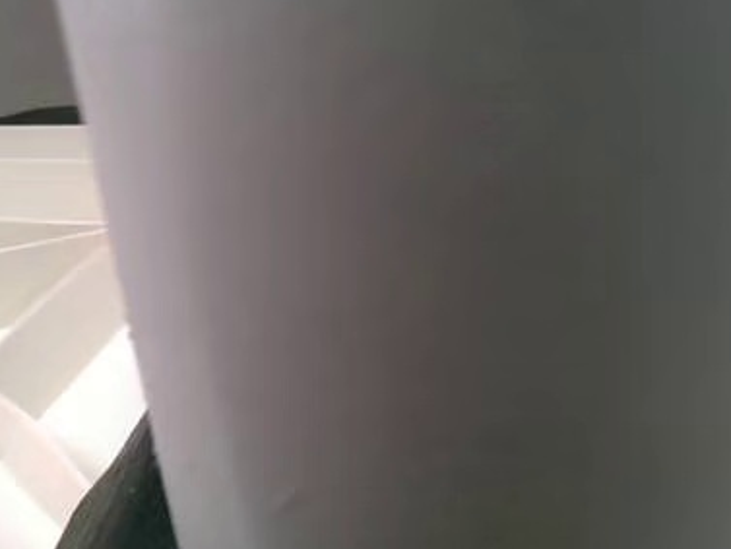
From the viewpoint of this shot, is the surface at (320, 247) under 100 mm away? yes
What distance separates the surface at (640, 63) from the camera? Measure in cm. 4.6 cm from the camera.
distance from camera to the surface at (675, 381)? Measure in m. 0.053 m or so.
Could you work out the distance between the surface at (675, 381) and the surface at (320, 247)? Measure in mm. Roughly 25 mm in a straight line.
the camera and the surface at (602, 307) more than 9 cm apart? no
